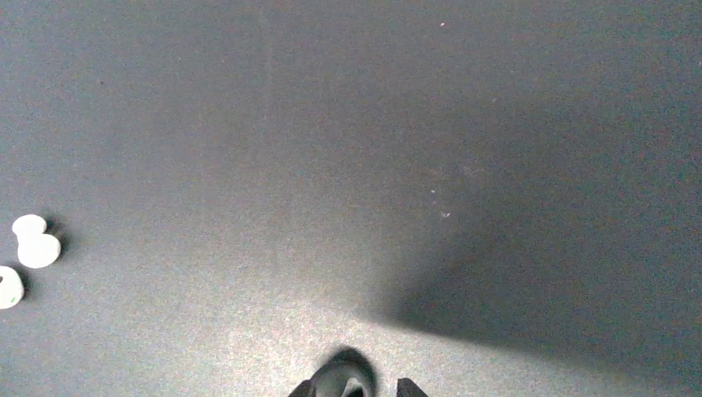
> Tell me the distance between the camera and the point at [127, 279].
Roughly 17.4 cm.
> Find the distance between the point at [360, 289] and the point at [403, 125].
Looks like 6.7 cm.
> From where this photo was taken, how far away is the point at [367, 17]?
The depth is 14.7 cm.
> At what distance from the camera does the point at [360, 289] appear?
About 14.2 cm.
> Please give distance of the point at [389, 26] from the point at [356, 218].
Estimated: 7.8 cm.
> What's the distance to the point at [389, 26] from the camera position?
Estimated at 14.4 cm.
